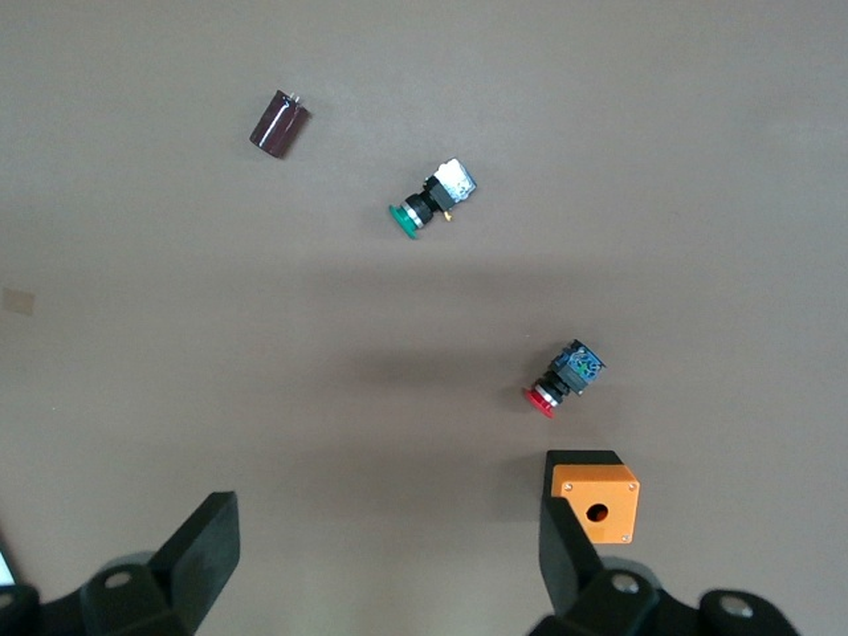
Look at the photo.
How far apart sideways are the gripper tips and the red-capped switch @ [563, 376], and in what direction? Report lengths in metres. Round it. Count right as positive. 0.15
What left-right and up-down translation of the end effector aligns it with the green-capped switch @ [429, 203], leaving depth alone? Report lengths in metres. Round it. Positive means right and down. 0.02, -0.13
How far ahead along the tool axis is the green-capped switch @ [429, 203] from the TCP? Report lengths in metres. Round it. 0.32
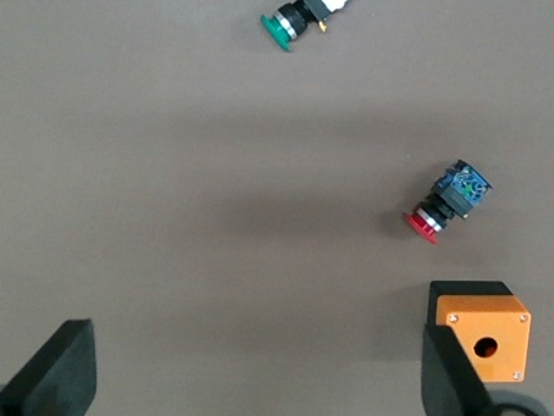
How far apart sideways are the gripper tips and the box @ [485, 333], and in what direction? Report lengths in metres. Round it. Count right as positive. 0.18
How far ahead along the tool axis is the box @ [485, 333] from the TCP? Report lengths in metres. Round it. 0.32
